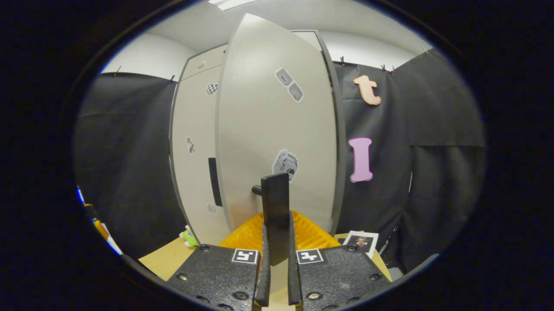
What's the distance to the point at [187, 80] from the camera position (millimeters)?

~335 millimeters

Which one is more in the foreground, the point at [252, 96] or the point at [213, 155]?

The point at [252, 96]

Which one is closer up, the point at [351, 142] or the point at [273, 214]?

The point at [273, 214]

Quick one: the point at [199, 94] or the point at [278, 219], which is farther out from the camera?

The point at [199, 94]

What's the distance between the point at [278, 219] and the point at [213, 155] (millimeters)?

~287 millimeters

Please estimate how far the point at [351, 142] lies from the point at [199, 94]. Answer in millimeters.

~810 millimeters

